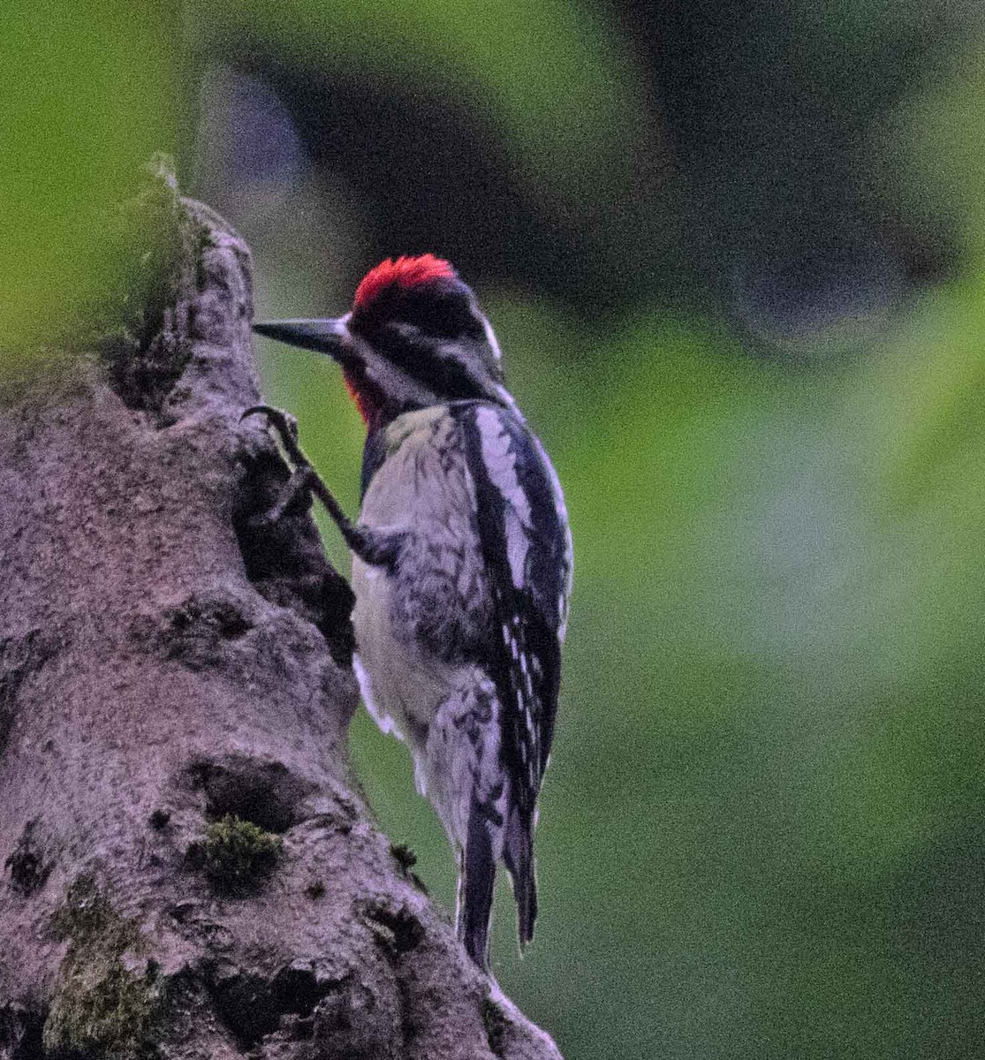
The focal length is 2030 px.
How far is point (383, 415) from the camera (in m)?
0.579
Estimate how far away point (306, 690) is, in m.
0.386
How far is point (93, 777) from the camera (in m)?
0.359
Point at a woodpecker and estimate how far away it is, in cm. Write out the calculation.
Location: (450, 567)
Opposite edges: (403, 260), (519, 943)
Span in pixels = sqrt((519 - 403)^2 + (943 - 260)^2) = 693 px
Real span: about 18.5 cm
Depth = focal length * real span / span in pixels = 2030 * 18.5 / 693 = 54.2 cm
